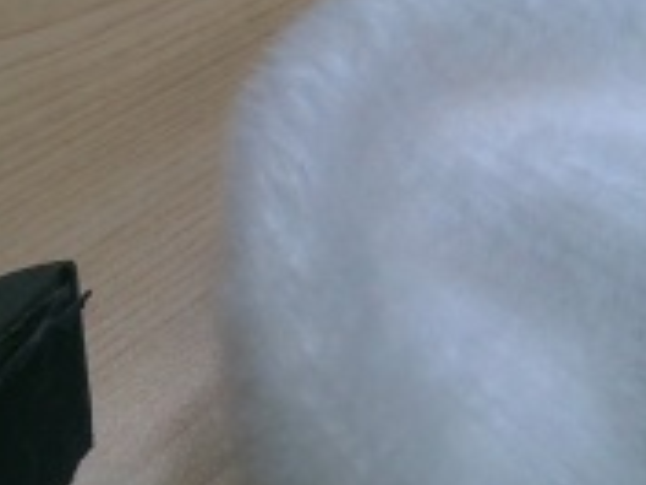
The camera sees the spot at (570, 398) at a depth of 0.14 metres.
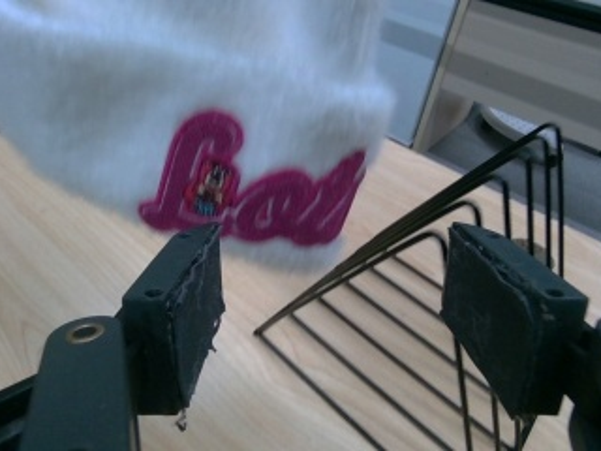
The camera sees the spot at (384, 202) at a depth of 0.47 metres.
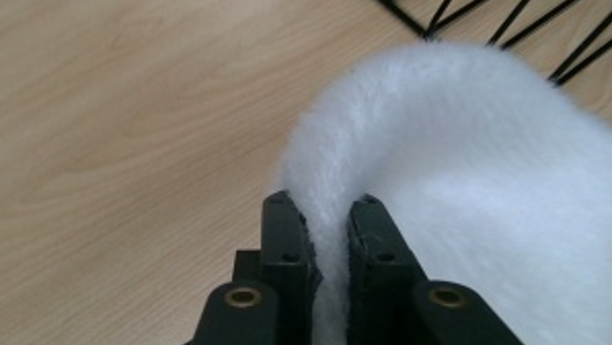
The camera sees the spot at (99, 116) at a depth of 0.21 metres.
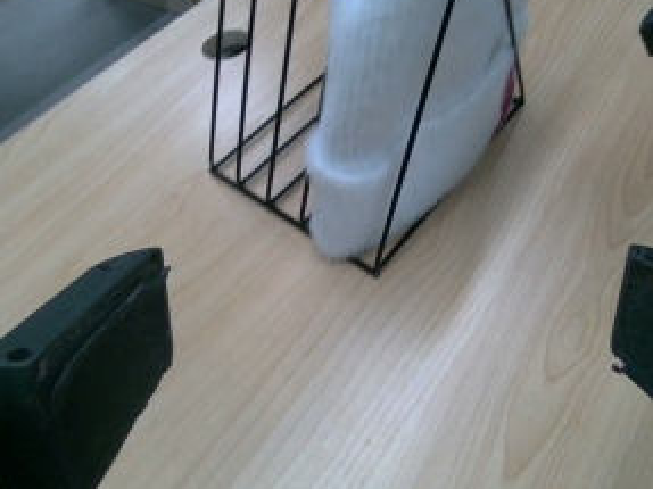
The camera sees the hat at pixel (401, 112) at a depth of 0.25 metres.
